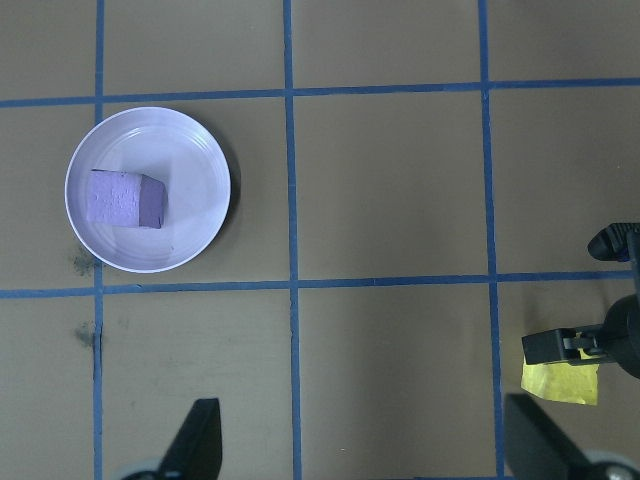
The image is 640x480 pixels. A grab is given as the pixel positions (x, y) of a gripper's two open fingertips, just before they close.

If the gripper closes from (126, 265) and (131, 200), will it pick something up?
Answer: No

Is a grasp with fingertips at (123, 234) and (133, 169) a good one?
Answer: Yes

